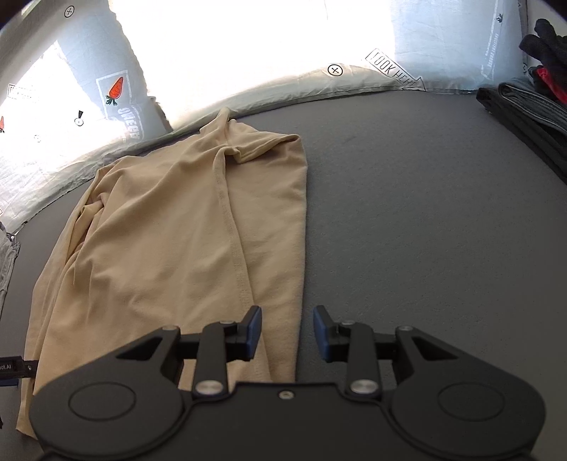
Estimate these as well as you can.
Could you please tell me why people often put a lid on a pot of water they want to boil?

A lid keeps the heat in, so the water boils sooner.

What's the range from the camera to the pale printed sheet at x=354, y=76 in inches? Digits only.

17.0

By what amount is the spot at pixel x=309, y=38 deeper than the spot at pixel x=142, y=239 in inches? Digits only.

4.1

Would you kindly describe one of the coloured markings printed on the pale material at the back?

It has a small orange carrot with a dark green top printed on it.

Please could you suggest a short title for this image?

Gripper above rumpled fabric

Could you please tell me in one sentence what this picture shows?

A crumpled beige cloth lies on a dark grey surface, with a pale printed sheet behind it, dark folded items at the right, and black gripper parts in the foreground.

